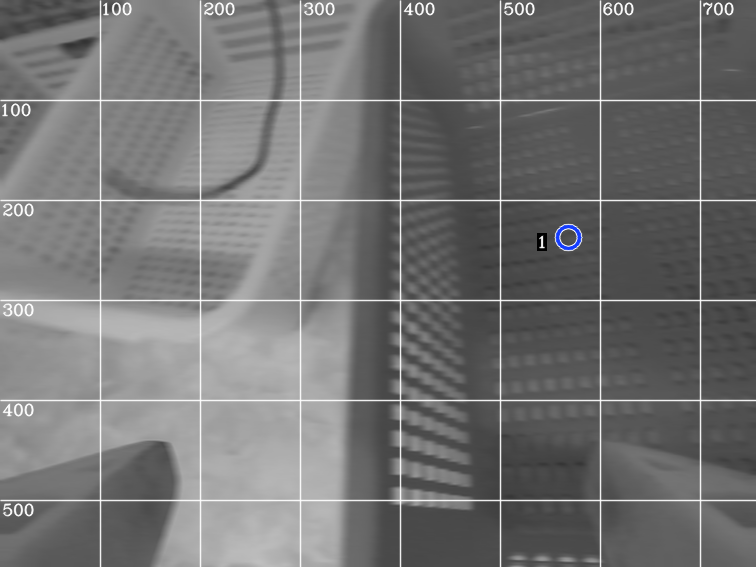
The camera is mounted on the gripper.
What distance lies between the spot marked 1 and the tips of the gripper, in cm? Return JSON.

{"answer_cm": 23.9}

